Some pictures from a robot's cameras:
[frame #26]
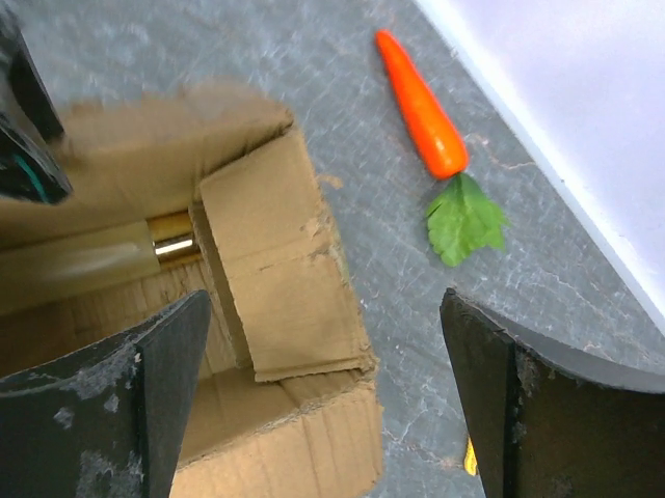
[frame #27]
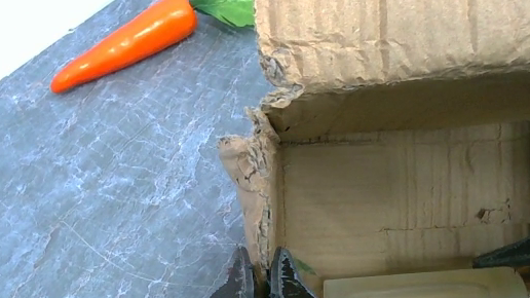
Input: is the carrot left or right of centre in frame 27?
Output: left
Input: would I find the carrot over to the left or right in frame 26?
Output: right
